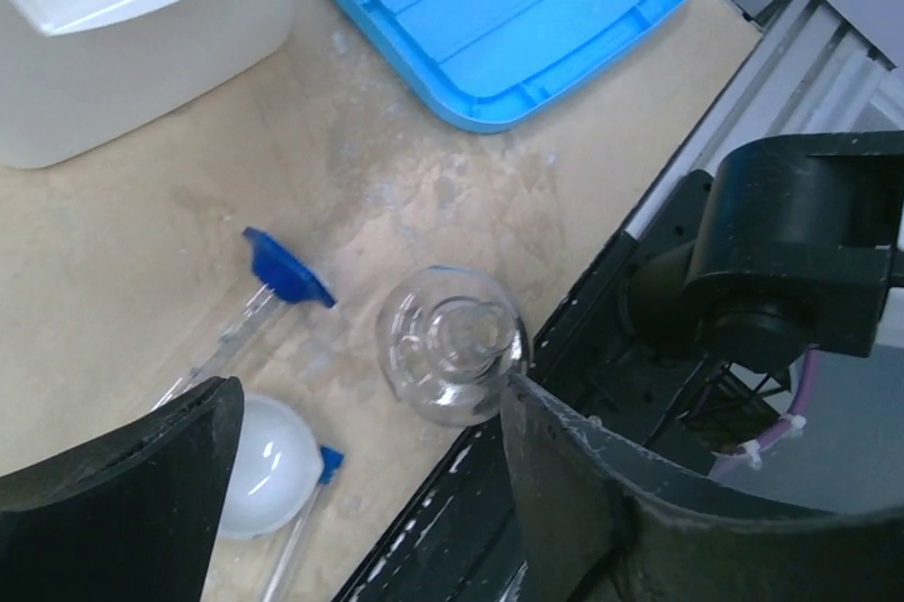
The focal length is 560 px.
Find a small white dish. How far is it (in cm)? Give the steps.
Pixel: (277, 465)
Opposite edges: (262, 535), (289, 407)
Span in pixels = √((289 - 262)² + (535 - 407)²) = 131 px
Real span ≈ 5.9 cm
Depth = focal length × real span / span in pixels = 560 × 5.9 / 131 = 25.2 cm
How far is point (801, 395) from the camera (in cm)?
34.0
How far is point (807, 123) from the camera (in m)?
0.40
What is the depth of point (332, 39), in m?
0.34
